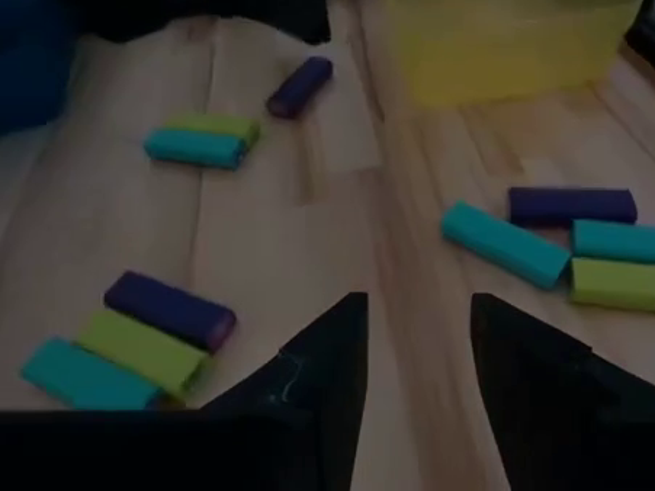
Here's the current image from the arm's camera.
Is the yellow tray at pixel (x=509, y=32) less than 40 cm from the gripper's fingertips?
Answer:
Yep.
The cyan block at pixel (x=506, y=244) is how far from the camera? Tell me briefly.
Answer:
27.4 cm, roughly.
What is the forward (approach-axis) distance from the jaw tips to the purple block at pixel (x=543, y=207)? Tell me briefly.
Answer:
About 18.3 cm along the axis.
teleop check: sideways distance from claw to the cyan block at pixel (x=506, y=244)? Tell me briefly.
Answer:
Estimate: 6.5 cm to the right.
By how much, and which way, is the purple block at pixel (x=543, y=207) off to the side of the gripper? Tell me briefly.
Answer:
Just about 9.3 cm to the right.
